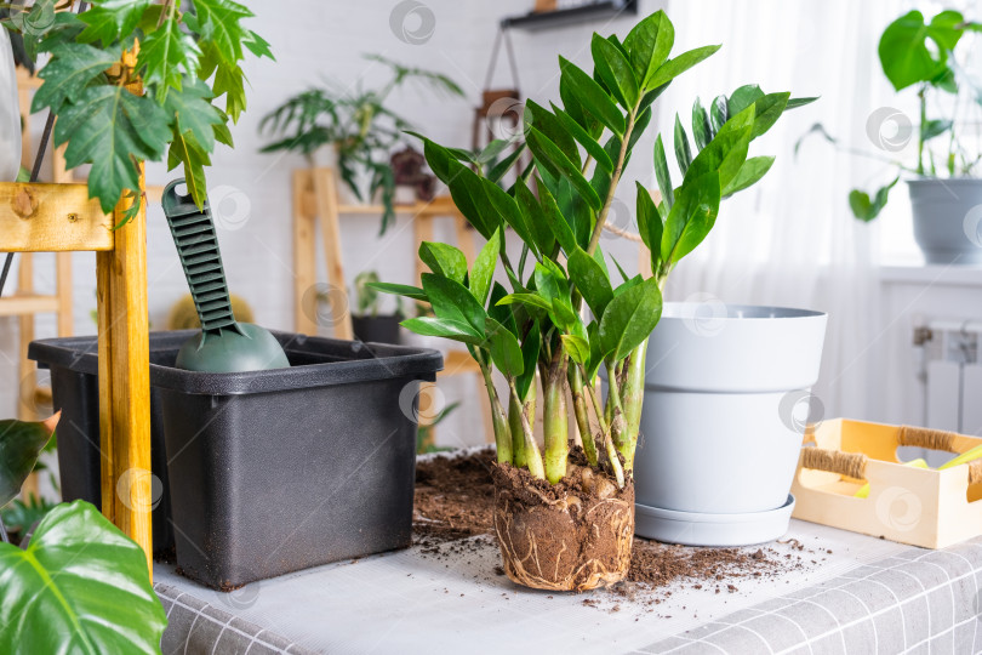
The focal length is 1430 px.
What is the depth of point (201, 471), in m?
1.287
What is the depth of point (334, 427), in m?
1.340
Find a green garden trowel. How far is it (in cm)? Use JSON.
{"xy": [213, 298], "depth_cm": 132.1}
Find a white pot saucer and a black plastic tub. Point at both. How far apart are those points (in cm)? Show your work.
White pot saucer: pixel (712, 525), depth ≈ 143.5 cm
Black plastic tub: pixel (280, 451), depth ≈ 130.8 cm
Gap across the image ≈ 42.3 cm
Depth gap = 143.5 − 130.8 = 12.7 cm
Distance = √(gap across the image² + depth gap²) = √(42.3² + 12.7²) = 44.2 cm
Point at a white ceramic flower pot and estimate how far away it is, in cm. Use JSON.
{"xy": [724, 420], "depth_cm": 141.1}
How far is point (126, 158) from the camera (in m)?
1.097
